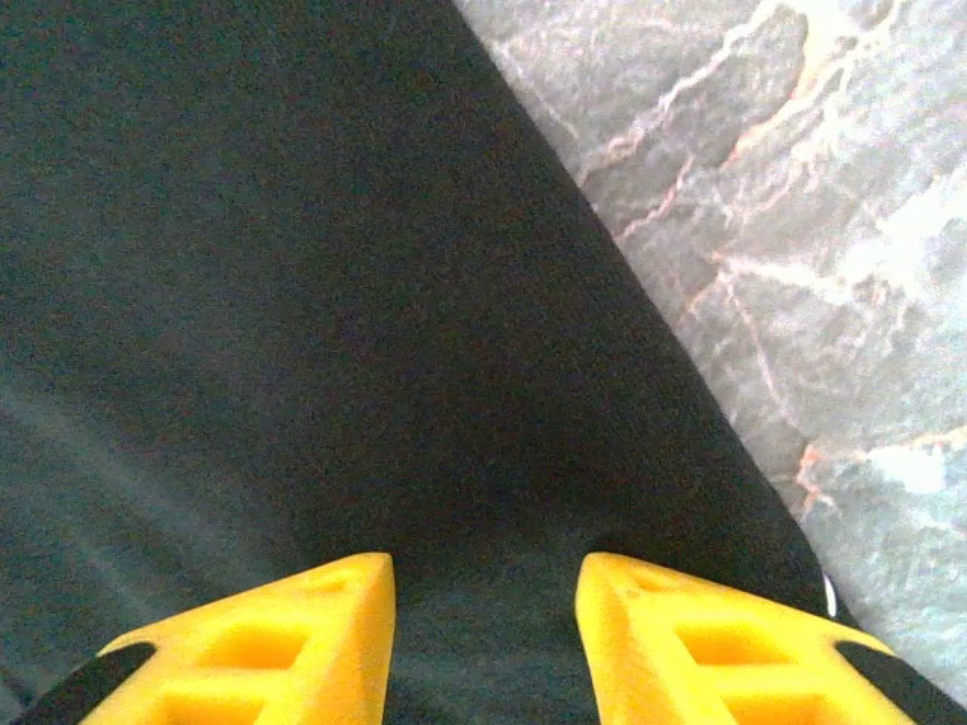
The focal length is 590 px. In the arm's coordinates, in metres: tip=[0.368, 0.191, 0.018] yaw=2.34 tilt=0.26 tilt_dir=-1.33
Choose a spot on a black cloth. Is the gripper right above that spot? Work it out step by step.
Black cloth: pixel (324, 320)
Where the gripper would land: (498, 560)
Error right in the image ~ -0.028 m
Error up in the image ~ 0.039 m
Image right, in the arm's axes = (cos(yaw), sin(yaw)) = (cos(2.34), sin(2.34)) = (-0.696, 0.718)
Image up, in the arm's axes = (-sin(yaw), cos(yaw)) = (-0.718, -0.696)
Move = error right * image right + error up * image up = -0.028 * (-0.696, 0.718) + 0.039 * (-0.718, -0.696) = (-0.009, -0.047) m
Target = tip + move = (0.368, 0.191) + (-0.009, -0.047) = (0.359, 0.144) m
Distance to move = sqrt((-0.009)**2 + (-0.047)**2) = 0.048 m
Lined up (within 0.02 m)? 0.048 >= 0.02, so no
